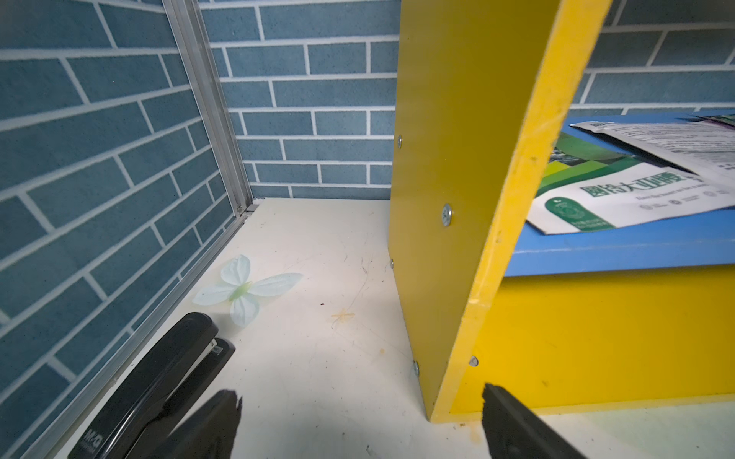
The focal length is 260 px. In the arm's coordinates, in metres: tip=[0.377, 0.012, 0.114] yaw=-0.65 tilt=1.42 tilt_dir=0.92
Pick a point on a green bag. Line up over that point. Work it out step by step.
Green bag: pixel (620, 194)
Where the gripper would land: below the image
Gap right in the image ≈ 0.124 m
Gap up in the image ≈ 0.063 m
Image right, in the arm's axes = (cos(yaw), sin(yaw)) = (cos(-0.65), sin(-0.65)) = (0.796, -0.605)
Image up, in the arm's axes = (-sin(yaw), cos(yaw)) = (0.605, 0.796)
Move = gap right × image right + gap up × image up = 0.124 × (0.796, -0.605) + 0.063 × (0.605, 0.796) = (0.137, -0.025) m
Target = tip + move = (0.377, 0.012) + (0.137, -0.025) = (0.514, -0.013) m
Distance to move = √(0.137² + (-0.025)²) = 0.139 m
Lined up before moving (within 0.02 m)? 0.139 ≥ 0.02, so no
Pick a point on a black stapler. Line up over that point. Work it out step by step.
Black stapler: pixel (159, 381)
Where the gripper would land: below the image
Gap right in the image ≈ -0.137 m
Gap up in the image ≈ 0.045 m
Image right, in the arm's axes = (cos(yaw), sin(yaw)) = (cos(-0.65), sin(-0.65)) = (0.796, -0.605)
Image up, in the arm's axes = (-sin(yaw), cos(yaw)) = (0.605, 0.796)
Move = gap right × image right + gap up × image up = -0.137 × (0.796, -0.605) + 0.045 × (0.605, 0.796) = (-0.082, 0.119) m
Target = tip + move = (0.377, 0.012) + (-0.082, 0.119) = (0.295, 0.131) m
Distance to move = √((-0.082)² + 0.119²) = 0.145 m
Lined up before moving (within 0.02 m)? 0.145 ≥ 0.02, so no
